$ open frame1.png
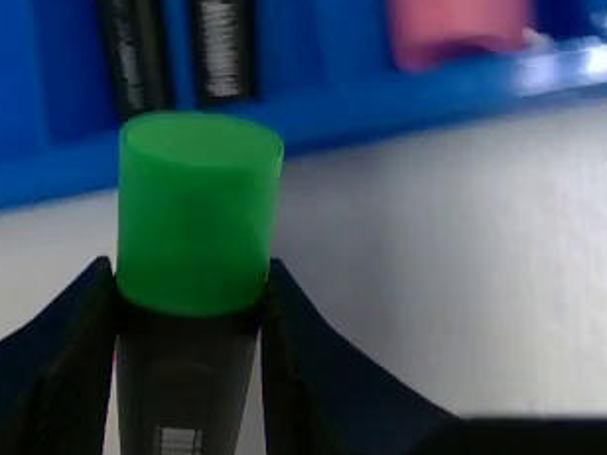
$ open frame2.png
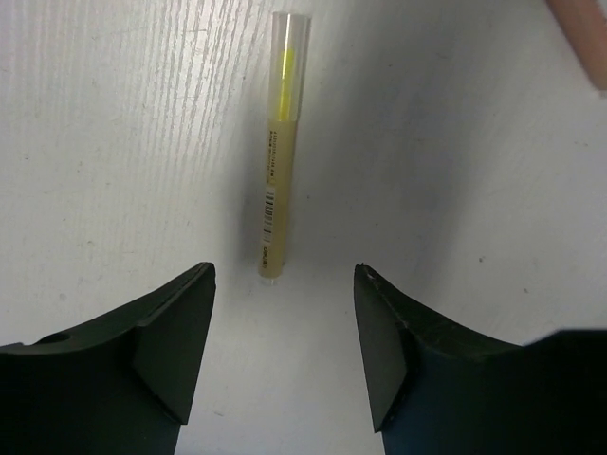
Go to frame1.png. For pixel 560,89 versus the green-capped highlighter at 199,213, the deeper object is pixel 560,89.
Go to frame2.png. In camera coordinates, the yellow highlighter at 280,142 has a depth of 153 mm.
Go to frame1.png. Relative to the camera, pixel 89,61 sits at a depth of 276 mm.
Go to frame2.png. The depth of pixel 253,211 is 175 mm.
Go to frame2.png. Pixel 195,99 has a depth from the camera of 152 mm.
